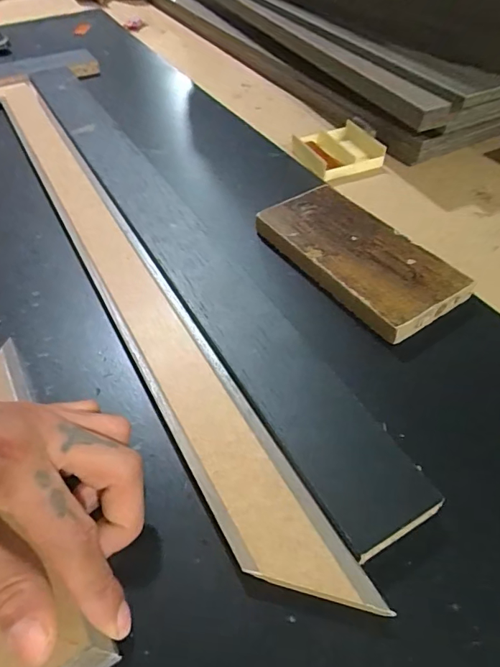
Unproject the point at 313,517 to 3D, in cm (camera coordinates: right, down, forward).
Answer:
(3.0, 8.6, 21.4)

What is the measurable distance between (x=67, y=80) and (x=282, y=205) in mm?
369

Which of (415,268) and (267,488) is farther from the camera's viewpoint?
(415,268)

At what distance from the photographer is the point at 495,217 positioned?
0.38m

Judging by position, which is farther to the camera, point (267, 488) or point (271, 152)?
point (271, 152)

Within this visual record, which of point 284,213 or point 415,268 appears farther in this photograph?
point 284,213

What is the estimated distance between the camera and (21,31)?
0.68 meters

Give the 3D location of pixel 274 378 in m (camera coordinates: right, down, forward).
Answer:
(0.014, 0.026, 0.259)

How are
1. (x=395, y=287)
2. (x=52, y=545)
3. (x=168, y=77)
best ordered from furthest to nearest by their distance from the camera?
(x=168, y=77)
(x=395, y=287)
(x=52, y=545)

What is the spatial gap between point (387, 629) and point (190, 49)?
738 millimetres

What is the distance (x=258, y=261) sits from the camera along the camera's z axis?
34.0cm

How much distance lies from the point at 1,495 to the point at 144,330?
5.39 inches

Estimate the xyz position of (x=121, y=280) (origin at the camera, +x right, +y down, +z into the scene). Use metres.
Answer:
(-0.092, -0.038, 0.324)

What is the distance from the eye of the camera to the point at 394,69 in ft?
1.39

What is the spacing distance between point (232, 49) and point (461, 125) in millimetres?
371

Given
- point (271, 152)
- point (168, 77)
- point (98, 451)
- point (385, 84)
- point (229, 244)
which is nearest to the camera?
point (98, 451)

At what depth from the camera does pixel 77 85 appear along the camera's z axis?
545mm

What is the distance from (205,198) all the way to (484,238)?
0.761ft

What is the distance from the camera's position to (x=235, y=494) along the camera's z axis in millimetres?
221

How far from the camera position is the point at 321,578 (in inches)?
7.72

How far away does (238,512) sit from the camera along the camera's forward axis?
8.48 inches

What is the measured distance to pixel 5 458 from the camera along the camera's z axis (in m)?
0.17

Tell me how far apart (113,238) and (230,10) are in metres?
0.46
